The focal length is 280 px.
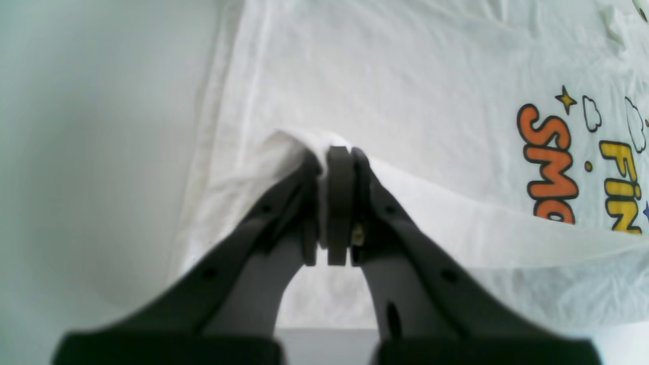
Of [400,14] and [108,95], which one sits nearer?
[108,95]

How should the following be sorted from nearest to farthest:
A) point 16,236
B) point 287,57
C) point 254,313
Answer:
point 254,313, point 16,236, point 287,57

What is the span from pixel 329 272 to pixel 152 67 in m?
0.166

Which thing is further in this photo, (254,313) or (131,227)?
(131,227)

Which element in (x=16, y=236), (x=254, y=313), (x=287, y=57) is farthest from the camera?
(x=287, y=57)

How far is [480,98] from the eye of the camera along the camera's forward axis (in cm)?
23.9

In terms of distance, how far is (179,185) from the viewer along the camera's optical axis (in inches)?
6.25

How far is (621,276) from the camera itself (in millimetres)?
251

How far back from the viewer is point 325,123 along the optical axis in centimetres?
19.2

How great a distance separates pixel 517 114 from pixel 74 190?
0.333 m

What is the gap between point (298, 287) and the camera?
0.544 feet

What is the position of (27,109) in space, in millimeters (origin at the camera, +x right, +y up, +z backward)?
(-164, 41, -146)

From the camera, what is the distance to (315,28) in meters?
0.200

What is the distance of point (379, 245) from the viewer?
3.40 inches

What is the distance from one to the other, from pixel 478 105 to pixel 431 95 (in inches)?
1.97

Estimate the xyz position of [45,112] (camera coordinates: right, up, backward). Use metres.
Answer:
(-0.156, 0.040, -0.148)

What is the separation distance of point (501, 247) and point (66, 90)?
0.314 m

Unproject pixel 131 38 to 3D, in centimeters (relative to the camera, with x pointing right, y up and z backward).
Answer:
(-12.1, 8.9, -16.6)

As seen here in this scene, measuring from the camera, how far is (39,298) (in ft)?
0.437

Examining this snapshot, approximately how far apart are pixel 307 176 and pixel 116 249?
0.122 metres

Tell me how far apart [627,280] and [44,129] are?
462 mm

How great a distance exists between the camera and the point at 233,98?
176mm

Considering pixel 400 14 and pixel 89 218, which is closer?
pixel 89 218
